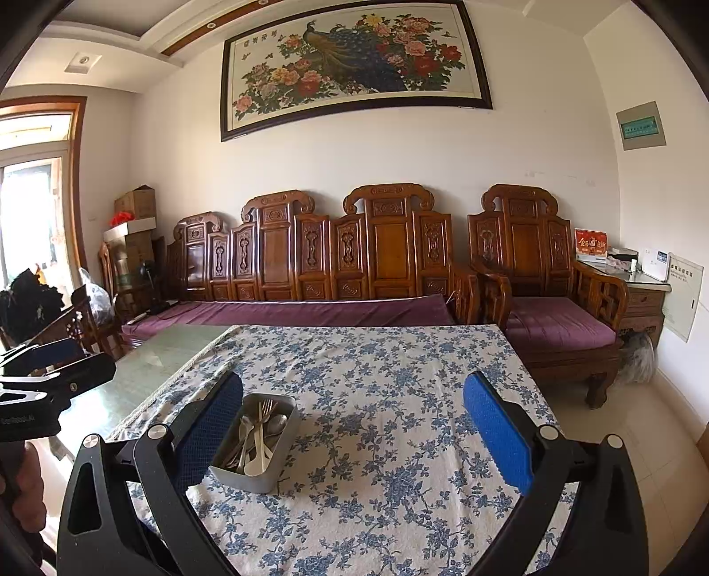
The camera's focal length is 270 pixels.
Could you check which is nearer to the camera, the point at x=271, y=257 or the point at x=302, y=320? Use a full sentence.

When the point at x=271, y=257 and the point at x=302, y=320 are compared by distance to the camera, the closer is the point at x=302, y=320.

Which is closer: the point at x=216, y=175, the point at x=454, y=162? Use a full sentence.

Of the point at x=216, y=175 and the point at x=454, y=162, the camera is closer to the point at x=454, y=162.

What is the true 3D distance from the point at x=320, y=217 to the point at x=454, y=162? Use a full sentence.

A straight line from the point at x=320, y=217 to the point at x=454, y=162 would be 2.8 ft long.

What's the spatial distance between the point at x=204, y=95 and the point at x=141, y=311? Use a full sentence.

The vector from the point at x=204, y=95 to the point at x=141, y=311 has a length of 5.7 ft.

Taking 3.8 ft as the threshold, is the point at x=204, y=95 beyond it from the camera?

yes

